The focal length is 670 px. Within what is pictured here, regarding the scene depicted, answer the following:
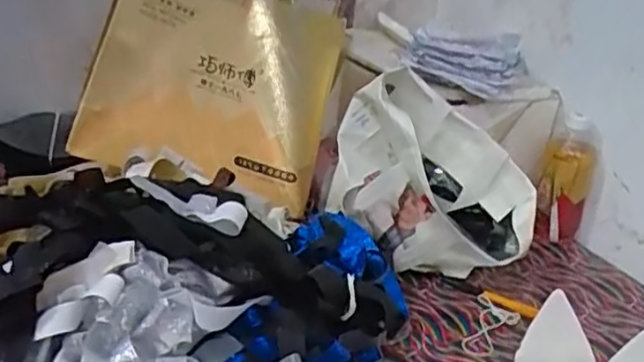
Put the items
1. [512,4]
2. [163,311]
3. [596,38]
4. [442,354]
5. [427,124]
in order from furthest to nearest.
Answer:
[512,4]
[596,38]
[427,124]
[442,354]
[163,311]

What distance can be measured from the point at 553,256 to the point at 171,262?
61.6 centimetres

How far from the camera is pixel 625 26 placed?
3.128 ft

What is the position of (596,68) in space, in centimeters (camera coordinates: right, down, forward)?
(41.5, -17.0, 101.4)

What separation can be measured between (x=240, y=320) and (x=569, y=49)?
735 mm

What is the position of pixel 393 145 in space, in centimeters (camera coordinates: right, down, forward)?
(9.6, -4.8, 89.8)

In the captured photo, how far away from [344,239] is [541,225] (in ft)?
1.33

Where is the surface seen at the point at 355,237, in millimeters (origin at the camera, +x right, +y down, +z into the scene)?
(39, 65, 762)

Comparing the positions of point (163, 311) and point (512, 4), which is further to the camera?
point (512, 4)

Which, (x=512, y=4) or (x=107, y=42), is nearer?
(x=107, y=42)

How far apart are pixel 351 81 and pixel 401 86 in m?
0.23

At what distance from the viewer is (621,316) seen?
0.84m

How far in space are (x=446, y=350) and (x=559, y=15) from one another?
1.994 feet

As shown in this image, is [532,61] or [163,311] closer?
[163,311]

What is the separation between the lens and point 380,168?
2.959 feet

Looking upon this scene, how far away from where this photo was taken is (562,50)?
106.4cm

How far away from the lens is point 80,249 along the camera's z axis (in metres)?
0.57

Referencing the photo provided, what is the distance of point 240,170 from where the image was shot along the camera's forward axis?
95.5cm

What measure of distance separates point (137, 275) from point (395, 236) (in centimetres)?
40.4

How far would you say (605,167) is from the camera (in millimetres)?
987

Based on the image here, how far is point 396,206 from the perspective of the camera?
2.890ft

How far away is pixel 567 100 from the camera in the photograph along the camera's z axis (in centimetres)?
105.2

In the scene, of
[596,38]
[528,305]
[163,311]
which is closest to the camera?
[163,311]
